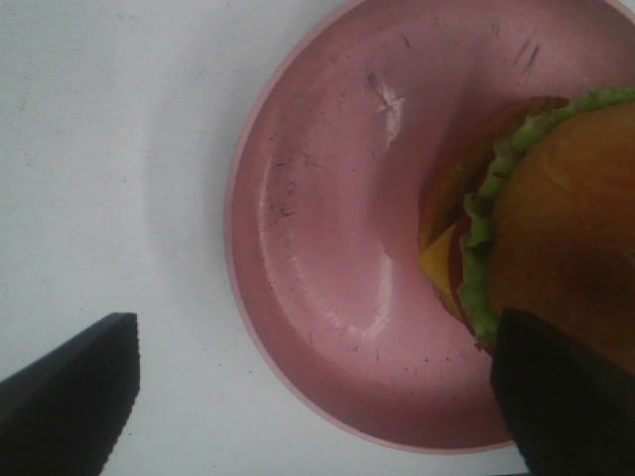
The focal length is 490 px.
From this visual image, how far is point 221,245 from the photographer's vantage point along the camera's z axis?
0.22 metres

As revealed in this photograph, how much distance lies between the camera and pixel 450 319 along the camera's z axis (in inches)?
9.45

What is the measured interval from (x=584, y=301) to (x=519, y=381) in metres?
0.04

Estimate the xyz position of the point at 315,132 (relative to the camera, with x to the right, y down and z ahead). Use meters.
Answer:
(-0.001, -0.038, 0.216)

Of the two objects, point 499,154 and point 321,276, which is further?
point 321,276

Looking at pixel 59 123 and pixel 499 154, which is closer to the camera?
pixel 499 154

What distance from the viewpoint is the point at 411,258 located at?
0.23m

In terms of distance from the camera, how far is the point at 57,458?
0.08 meters

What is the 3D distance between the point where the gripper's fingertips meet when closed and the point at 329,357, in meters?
0.12

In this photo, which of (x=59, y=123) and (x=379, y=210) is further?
(x=379, y=210)

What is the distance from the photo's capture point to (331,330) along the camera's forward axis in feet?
0.76

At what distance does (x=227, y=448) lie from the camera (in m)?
0.24

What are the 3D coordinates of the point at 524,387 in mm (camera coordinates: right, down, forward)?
(44, 36, 106)

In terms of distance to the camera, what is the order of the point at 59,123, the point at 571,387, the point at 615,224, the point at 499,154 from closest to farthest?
the point at 571,387 < the point at 615,224 < the point at 499,154 < the point at 59,123

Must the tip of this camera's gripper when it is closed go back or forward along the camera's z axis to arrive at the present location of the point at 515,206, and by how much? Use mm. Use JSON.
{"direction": "forward", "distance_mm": 32}

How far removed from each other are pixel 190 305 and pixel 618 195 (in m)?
0.17

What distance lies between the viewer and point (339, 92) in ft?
0.70

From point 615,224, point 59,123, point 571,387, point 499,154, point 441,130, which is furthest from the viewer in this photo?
point 441,130

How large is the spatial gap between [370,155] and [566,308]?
112mm

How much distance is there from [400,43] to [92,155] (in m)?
0.14

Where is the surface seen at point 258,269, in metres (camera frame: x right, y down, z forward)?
(-0.026, 0.022, 0.218)

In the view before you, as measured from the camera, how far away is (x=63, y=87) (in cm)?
19.8

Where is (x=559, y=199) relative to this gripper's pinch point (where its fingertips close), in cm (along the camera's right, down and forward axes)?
(6.8, -3.7, 2.0)

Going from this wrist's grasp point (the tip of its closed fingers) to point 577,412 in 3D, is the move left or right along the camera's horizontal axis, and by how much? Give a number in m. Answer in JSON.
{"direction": "right", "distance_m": 0.046}

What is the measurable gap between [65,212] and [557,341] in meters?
0.19

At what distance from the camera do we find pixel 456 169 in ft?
0.64

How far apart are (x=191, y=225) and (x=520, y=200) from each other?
5.27 inches
